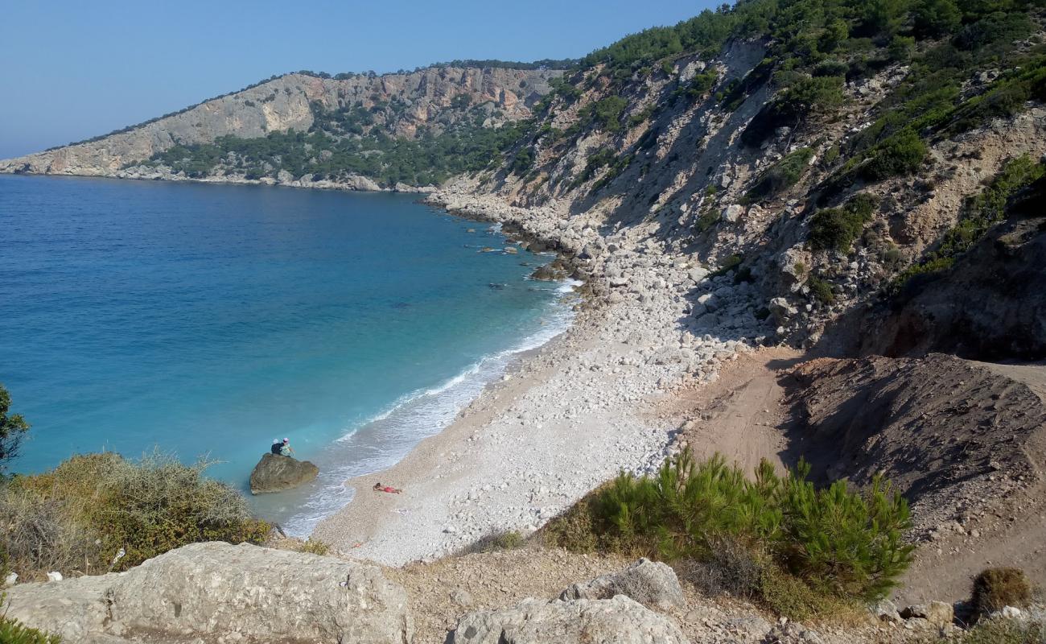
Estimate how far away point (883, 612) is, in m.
6.488
